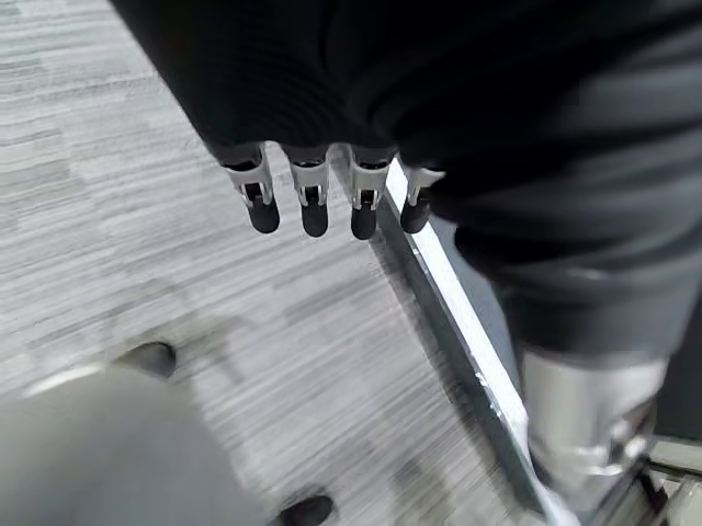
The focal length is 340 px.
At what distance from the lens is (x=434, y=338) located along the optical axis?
0.706 metres

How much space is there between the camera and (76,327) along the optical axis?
502 millimetres

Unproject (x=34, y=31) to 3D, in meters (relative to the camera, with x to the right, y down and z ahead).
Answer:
(-0.540, -0.420, 0.545)

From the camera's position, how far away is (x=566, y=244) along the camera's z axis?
71mm

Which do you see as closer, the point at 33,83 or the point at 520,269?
the point at 520,269

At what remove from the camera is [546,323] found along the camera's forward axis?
8.8 centimetres

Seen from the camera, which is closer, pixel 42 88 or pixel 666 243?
pixel 666 243

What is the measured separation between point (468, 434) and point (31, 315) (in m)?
0.794

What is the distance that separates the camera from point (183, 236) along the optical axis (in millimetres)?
577

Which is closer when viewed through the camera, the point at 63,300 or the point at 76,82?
the point at 63,300

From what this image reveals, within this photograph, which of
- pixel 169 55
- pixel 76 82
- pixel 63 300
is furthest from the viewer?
pixel 76 82

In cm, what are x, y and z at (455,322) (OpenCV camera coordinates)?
(16.6, 6.9, 57.8)

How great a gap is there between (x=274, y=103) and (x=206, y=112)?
1.7 cm

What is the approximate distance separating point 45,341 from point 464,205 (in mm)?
636

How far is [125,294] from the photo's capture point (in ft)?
1.745

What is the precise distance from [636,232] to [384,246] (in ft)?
2.151

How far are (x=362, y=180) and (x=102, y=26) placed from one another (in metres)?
0.759

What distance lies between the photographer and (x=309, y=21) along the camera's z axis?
0.166 ft

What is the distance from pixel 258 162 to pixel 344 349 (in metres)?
0.551

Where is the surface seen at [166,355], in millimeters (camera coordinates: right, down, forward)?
(-298, 114, 526)

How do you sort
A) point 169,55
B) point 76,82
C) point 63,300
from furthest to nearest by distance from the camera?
point 76,82
point 63,300
point 169,55

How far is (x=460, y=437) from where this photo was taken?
27.94 inches

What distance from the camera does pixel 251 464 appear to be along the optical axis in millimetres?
558
